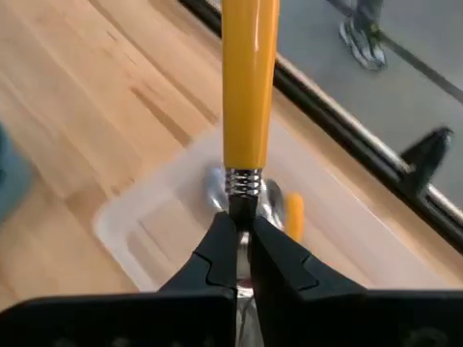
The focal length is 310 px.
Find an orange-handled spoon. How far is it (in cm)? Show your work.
Pixel: (246, 87)
Opposite edges: (223, 111), (269, 111)
Span in pixels = 269 - 223 = 46 px
Real span ≈ 1.4 cm
Distance from the camera = focal length * real span / span in pixels = 310 * 1.4 / 46 = 9.4 cm
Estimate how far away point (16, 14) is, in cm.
40.3
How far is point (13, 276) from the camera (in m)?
0.285
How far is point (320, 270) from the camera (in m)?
0.067
